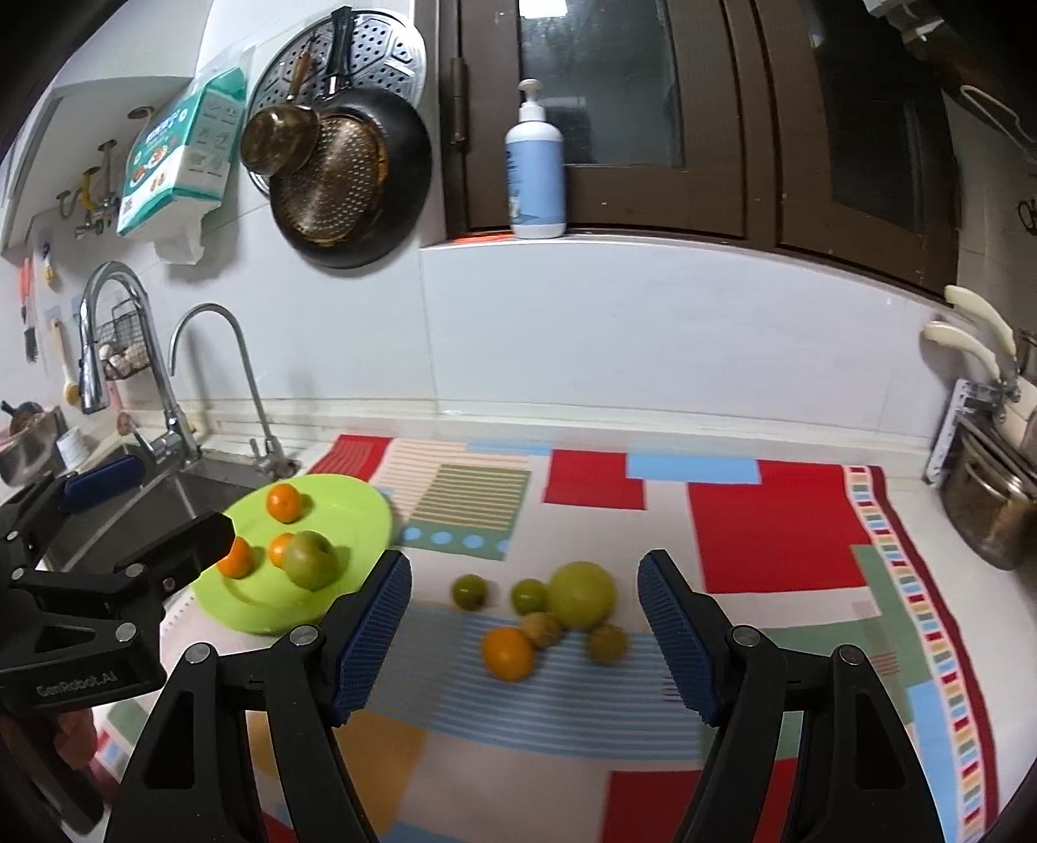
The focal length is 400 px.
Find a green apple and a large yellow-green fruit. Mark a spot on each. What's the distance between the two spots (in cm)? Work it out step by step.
Green apple: pixel (311, 566), depth ≈ 27.6 cm
Large yellow-green fruit: pixel (581, 589), depth ≈ 25.3 cm
Difference in the image plane ≈ 20.7 cm
Depth difference = 27.6 - 25.3 = 2.3 cm
Total distance = sqrt(difference in the image plane^2 + depth difference^2) = sqrt(20.7^2 + 2.3^2) = 20.8 cm
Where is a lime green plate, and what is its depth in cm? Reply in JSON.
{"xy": [347, 510], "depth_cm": 38.1}
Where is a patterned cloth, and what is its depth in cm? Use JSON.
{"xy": [577, 753], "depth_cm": 18.4}
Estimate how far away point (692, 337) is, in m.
0.390
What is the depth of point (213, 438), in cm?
58.1
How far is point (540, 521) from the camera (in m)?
0.378
